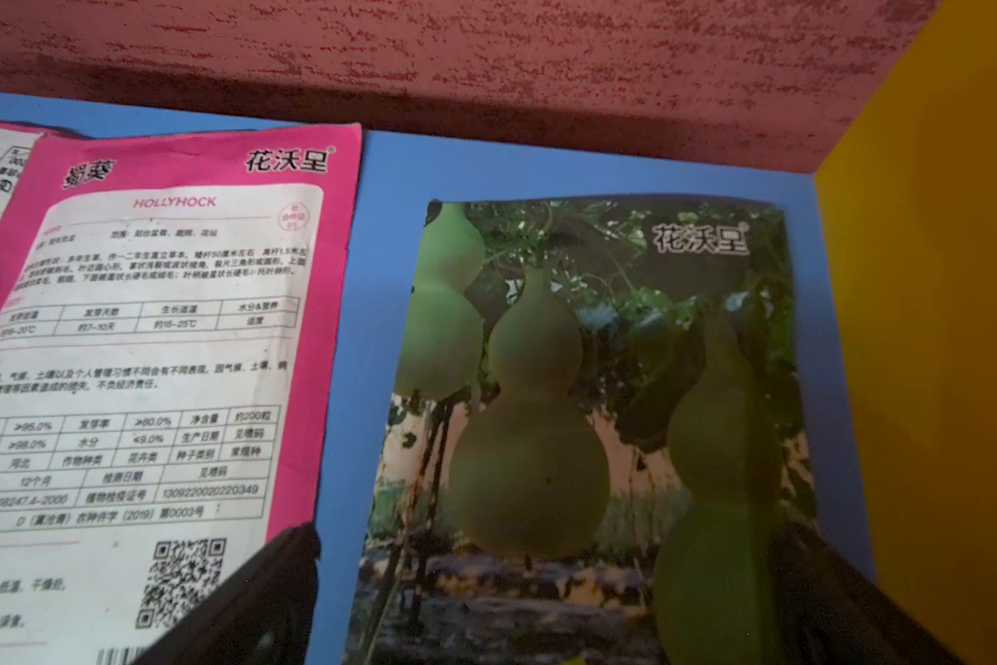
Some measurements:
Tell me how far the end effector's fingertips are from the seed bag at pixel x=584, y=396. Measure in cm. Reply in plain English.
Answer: Approximately 4.2 cm.
